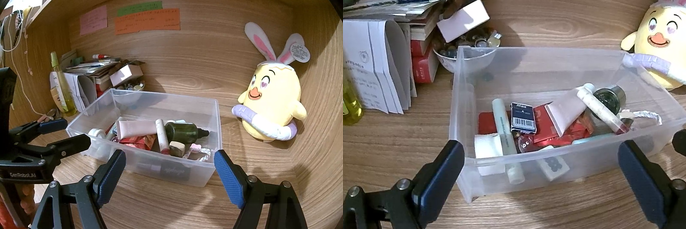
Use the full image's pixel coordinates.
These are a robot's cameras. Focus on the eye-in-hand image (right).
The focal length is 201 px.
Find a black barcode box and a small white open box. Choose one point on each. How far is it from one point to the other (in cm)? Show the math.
Black barcode box: pixel (524, 121), depth ≈ 22.4 cm
Small white open box: pixel (463, 21), depth ≈ 25.9 cm
Gap in the image plane ≈ 15.9 cm
Depth gap = 25.9 - 22.4 = 3.5 cm
Distance = √(gap in the image plane² + depth gap²) = √(15.9² + 3.5²) = 16.3 cm
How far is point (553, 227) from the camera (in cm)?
15.5
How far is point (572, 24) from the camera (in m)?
0.39
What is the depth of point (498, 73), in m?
0.27
